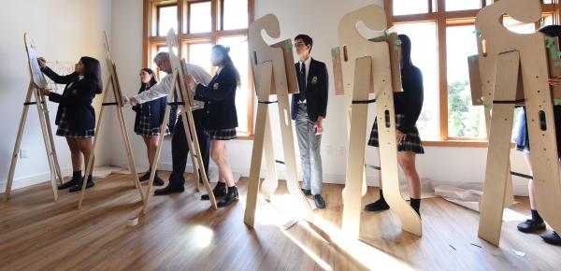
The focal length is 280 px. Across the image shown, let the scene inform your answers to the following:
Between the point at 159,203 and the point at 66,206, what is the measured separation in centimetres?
72

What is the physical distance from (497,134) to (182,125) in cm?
235

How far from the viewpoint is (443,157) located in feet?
9.87

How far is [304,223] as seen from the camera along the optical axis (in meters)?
1.97

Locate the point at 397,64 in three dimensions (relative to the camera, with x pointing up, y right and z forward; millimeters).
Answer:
(401, 658, 1551)

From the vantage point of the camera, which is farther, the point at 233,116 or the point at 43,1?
the point at 43,1

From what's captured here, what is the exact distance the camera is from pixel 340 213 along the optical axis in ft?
7.26

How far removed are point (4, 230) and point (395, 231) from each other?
258 centimetres

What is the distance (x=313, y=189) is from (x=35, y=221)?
6.92ft

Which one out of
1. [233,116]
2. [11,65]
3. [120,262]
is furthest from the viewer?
[11,65]

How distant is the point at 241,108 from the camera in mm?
3715

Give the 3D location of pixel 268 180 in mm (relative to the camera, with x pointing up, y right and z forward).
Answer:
(-395, -102, 2412)

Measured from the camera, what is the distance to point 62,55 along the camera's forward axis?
331 centimetres

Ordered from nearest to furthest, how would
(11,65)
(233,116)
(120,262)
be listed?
1. (120,262)
2. (233,116)
3. (11,65)

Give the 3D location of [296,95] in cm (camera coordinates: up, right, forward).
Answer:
(36, 15, 251)

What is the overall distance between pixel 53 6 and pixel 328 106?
3396 mm

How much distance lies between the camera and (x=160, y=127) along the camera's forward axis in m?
3.11

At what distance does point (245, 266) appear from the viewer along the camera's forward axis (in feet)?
4.53

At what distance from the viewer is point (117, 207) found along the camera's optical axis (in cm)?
228

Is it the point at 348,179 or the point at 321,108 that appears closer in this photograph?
the point at 348,179

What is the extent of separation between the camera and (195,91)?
2113 millimetres

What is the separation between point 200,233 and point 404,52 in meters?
1.79

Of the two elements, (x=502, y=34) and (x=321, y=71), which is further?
(x=321, y=71)
